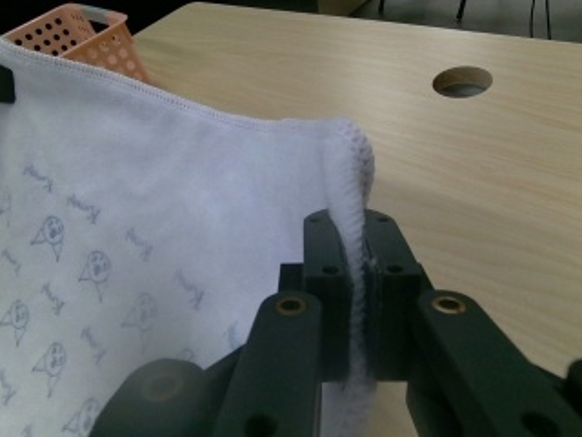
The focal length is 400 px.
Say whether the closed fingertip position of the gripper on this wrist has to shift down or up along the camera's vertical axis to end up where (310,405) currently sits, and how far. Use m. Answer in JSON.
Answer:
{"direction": "down", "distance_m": 0.017}

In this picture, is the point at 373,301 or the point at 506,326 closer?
the point at 373,301

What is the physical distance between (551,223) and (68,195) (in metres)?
0.288

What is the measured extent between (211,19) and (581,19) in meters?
1.436

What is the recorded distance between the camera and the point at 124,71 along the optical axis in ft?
1.538

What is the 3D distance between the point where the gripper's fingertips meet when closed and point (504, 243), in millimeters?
159

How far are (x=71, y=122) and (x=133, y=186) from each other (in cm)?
6.7

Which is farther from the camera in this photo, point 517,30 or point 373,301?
point 517,30

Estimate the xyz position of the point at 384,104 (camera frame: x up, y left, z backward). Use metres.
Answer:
(0.101, -0.083, -0.347)

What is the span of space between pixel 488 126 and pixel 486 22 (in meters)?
1.640

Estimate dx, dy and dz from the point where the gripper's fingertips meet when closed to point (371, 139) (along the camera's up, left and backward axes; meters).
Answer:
(0.071, -0.052, -0.208)

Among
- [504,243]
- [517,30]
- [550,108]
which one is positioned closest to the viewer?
[504,243]

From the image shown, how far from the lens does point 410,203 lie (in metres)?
0.265

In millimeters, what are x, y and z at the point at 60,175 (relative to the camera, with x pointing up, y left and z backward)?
(26, 140, -248)

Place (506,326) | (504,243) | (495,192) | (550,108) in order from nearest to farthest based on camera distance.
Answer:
(506,326) → (504,243) → (495,192) → (550,108)

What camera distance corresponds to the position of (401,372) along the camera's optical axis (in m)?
0.078

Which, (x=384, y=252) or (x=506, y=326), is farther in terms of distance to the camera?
(x=506, y=326)

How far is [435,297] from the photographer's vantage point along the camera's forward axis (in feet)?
0.232

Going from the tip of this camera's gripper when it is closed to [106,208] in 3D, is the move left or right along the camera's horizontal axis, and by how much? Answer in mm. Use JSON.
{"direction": "left", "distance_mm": 119}

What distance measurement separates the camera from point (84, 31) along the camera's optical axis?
570 millimetres

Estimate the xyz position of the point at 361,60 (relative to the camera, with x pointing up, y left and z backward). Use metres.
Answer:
(0.164, -0.074, -0.408)

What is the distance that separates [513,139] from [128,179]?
0.260 meters

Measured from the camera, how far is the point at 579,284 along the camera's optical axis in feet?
0.648

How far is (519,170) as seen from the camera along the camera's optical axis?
0.257 metres

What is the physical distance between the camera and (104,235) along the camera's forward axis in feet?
0.737

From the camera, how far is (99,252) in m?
0.223

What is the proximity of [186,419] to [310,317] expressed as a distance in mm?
24
